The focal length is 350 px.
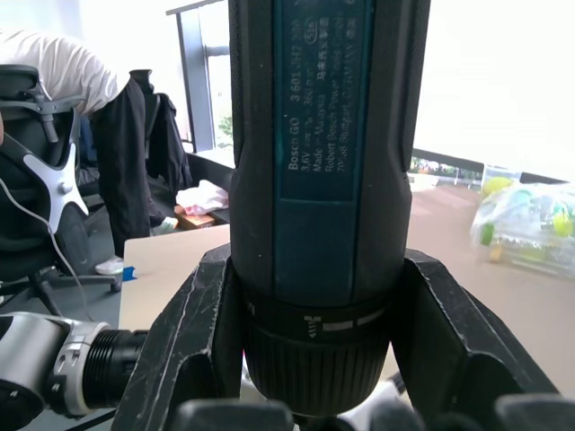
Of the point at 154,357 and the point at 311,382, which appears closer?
the point at 154,357

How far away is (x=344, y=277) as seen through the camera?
0.215ft

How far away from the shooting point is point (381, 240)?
0.065 meters

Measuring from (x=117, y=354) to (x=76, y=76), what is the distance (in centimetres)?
127.2

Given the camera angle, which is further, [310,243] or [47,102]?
[47,102]

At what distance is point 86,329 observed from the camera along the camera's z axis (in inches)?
10.66

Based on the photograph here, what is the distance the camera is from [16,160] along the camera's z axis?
1.074 meters

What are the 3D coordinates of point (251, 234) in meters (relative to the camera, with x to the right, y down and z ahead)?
(-0.007, 0.004, 0.067)

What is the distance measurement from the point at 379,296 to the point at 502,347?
22 millimetres

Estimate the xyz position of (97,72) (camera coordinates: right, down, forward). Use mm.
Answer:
(-677, -499, 1248)

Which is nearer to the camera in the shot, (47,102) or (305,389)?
(305,389)

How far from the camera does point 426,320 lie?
0.067m

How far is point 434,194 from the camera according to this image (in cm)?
91.4

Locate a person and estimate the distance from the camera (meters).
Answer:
(83, 67), 1.217 meters

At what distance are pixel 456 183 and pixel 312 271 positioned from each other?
3.217ft

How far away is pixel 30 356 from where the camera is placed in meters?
0.247

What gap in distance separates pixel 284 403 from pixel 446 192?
0.950 meters

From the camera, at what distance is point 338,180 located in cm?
6.1
